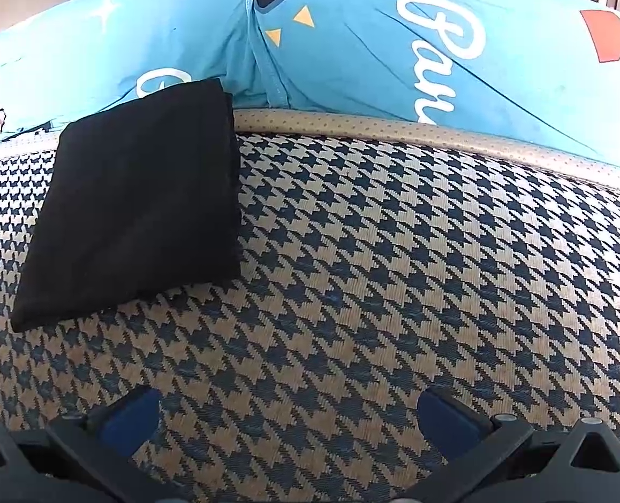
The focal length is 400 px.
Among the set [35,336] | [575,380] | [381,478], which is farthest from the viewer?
[35,336]

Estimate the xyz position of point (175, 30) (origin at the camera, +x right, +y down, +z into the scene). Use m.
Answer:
(-0.134, -0.235, 0.354)

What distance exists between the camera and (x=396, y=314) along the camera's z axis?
233 millimetres

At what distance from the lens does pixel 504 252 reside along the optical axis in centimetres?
25.6

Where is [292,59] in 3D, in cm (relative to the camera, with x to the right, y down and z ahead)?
(-1.4, -18.4, 35.0)

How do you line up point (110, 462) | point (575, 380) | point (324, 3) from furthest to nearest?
1. point (324, 3)
2. point (575, 380)
3. point (110, 462)

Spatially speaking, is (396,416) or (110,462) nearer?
(110,462)

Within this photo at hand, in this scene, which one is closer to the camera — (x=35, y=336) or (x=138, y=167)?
(x=35, y=336)

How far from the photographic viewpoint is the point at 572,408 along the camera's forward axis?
0.598ft

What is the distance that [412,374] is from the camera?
20.8 centimetres

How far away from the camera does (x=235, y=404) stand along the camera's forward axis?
20.3cm

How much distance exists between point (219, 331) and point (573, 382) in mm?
220

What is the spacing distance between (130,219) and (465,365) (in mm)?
237

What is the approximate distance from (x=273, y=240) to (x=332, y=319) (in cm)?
7.4

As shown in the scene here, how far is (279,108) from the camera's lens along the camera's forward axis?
373 mm

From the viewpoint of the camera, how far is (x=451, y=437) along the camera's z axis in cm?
9.9

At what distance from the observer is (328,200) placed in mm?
297

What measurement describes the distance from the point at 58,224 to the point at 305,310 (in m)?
0.209

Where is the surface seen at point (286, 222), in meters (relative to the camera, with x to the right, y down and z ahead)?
(-0.016, -0.021, 0.285)

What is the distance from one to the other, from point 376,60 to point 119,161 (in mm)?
242

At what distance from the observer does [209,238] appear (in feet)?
0.773

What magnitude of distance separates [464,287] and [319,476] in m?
0.144

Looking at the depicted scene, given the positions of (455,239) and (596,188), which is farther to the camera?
(596,188)
